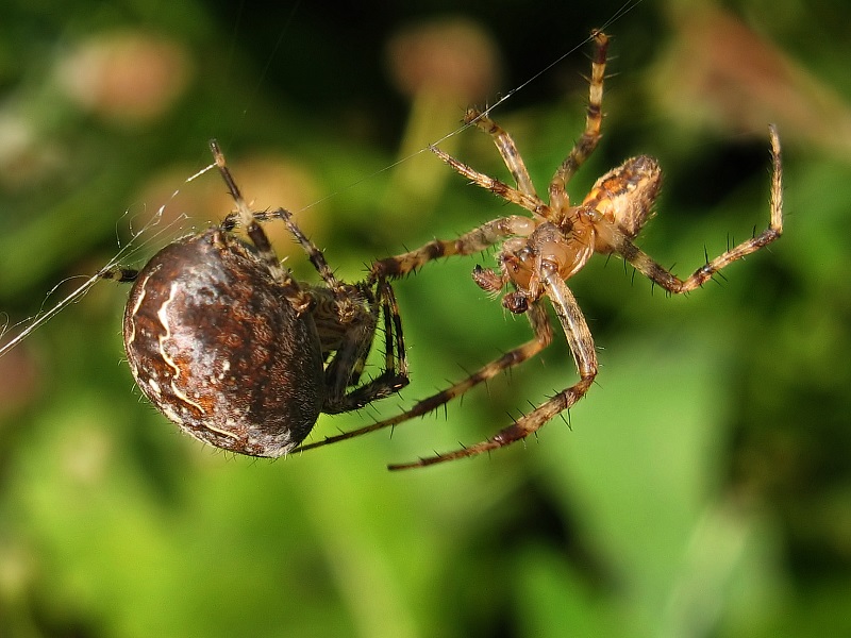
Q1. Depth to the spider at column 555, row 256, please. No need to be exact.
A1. It's about 61 millimeters away.

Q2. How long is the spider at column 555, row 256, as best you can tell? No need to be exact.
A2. Roughly 25 millimeters at its longest.

